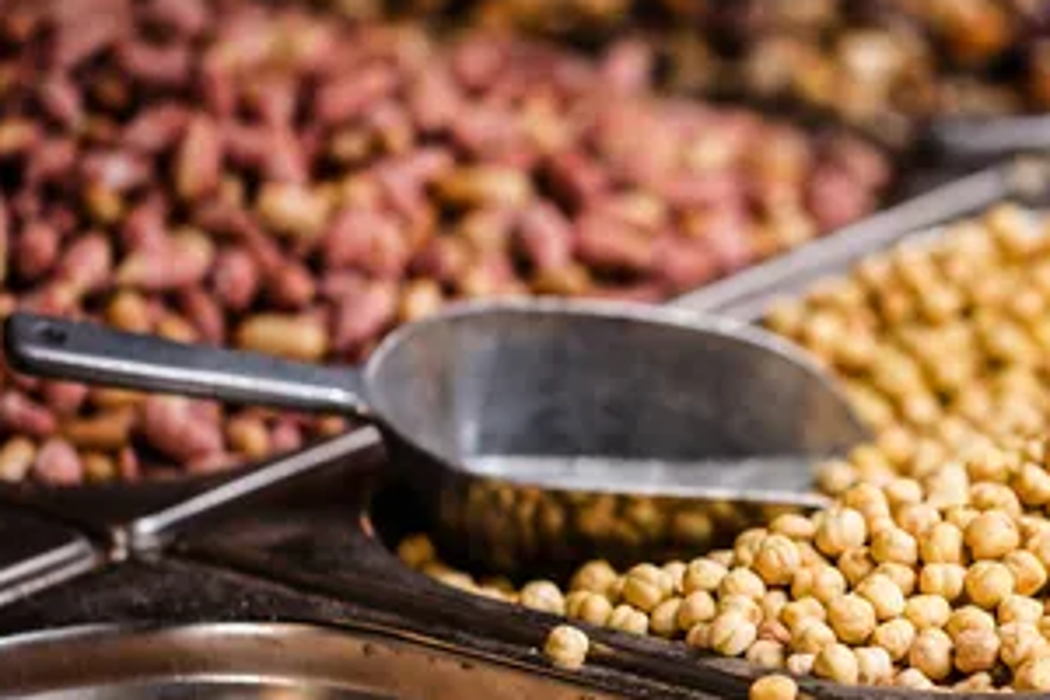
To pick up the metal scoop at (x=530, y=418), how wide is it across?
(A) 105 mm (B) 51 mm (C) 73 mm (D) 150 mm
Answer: C
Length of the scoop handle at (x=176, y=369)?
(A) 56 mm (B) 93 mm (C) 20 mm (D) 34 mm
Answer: B
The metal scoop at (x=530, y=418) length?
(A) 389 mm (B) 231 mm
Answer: B
